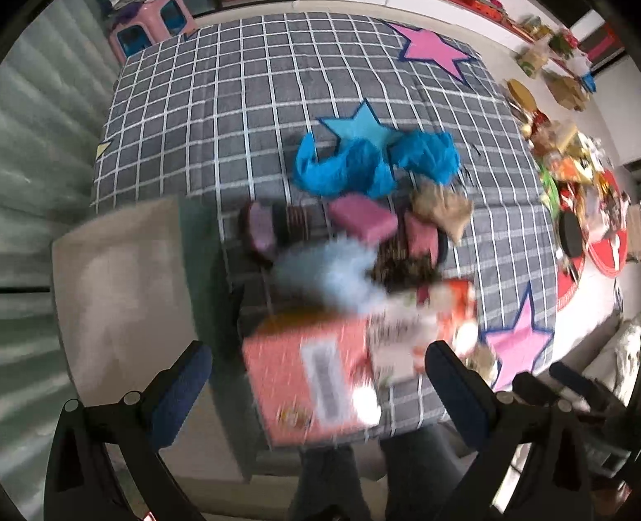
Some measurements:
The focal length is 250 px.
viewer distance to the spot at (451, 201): 10.6 in
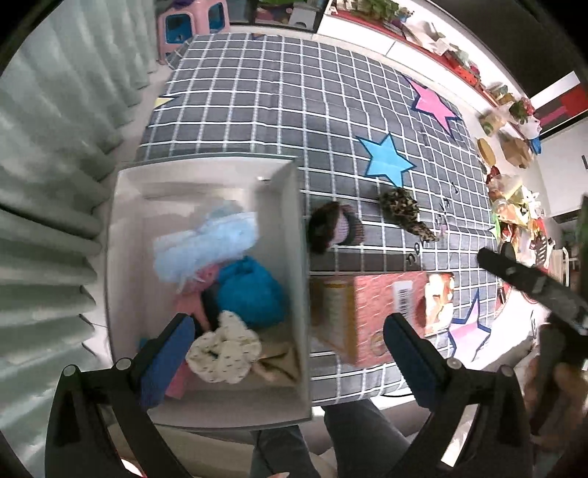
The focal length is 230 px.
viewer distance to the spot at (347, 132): 13.8 in
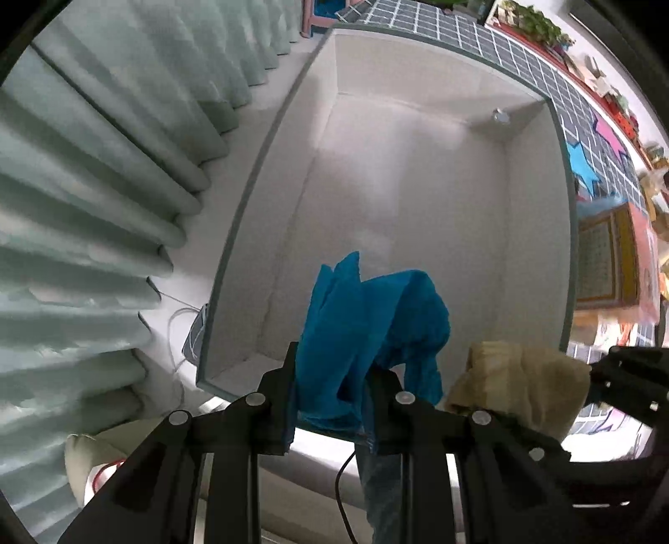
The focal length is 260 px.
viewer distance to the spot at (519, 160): 7.7 in
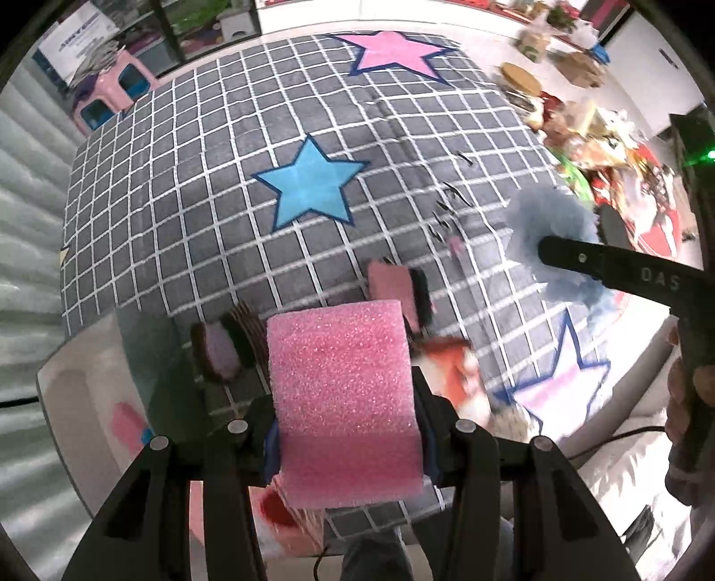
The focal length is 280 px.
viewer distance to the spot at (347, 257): 10.3 in
